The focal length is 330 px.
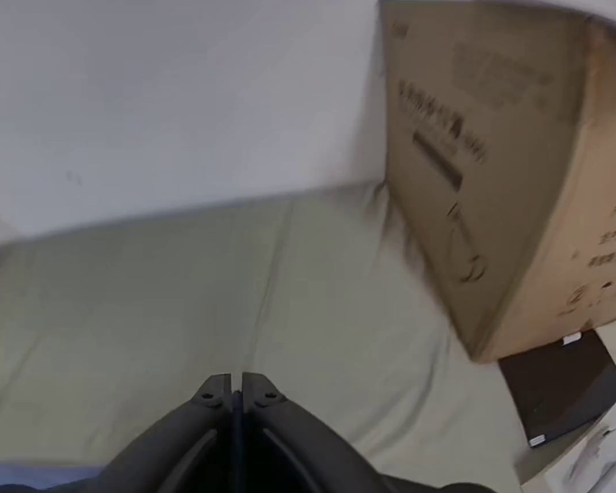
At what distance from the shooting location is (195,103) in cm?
73.9

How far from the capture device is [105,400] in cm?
45.3

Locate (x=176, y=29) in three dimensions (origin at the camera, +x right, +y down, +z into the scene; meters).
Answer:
(-0.282, -0.519, 0.615)

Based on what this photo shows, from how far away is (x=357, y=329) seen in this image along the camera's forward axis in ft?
1.900

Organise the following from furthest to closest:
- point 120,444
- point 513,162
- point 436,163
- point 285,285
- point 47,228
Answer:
point 47,228 > point 285,285 > point 436,163 > point 120,444 > point 513,162

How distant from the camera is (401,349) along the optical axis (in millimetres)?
541

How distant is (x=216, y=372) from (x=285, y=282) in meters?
0.240

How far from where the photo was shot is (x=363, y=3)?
2.102 ft

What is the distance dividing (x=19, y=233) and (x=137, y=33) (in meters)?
0.882

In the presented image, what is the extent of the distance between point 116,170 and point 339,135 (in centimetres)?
64.4

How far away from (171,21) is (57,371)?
2.722 ft

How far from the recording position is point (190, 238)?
81.5cm

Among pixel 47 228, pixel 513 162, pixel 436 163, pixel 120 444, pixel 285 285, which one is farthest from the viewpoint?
pixel 47 228

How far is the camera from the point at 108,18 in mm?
553

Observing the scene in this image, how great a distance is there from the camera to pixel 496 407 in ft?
1.439

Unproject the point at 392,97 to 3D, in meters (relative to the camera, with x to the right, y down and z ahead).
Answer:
(0.215, -0.348, 0.721)

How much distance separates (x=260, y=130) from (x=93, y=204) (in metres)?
0.582

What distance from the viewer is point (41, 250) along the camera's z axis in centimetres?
82.1

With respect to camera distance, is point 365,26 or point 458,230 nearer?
point 458,230

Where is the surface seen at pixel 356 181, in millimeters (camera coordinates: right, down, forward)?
(144, -186, 938)

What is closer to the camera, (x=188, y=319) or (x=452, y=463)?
(x=452, y=463)

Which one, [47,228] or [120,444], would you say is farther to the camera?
[47,228]

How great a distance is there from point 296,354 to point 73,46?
0.895m
